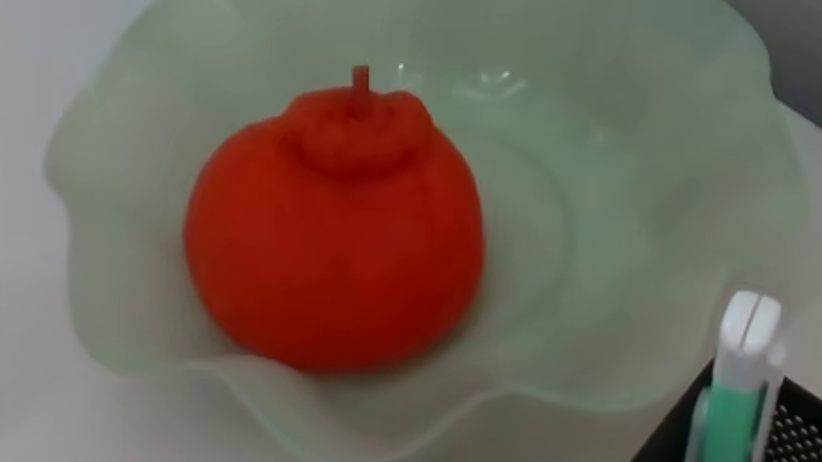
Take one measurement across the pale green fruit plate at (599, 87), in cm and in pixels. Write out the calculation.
Actual size ≈ 20.8 cm
Opposite edges: (71, 254), (772, 97)
Size in the image = √((772 − 71)² + (254 − 97)²) = 718 px
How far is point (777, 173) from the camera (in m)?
0.340
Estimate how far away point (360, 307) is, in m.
0.314
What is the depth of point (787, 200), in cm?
33.5
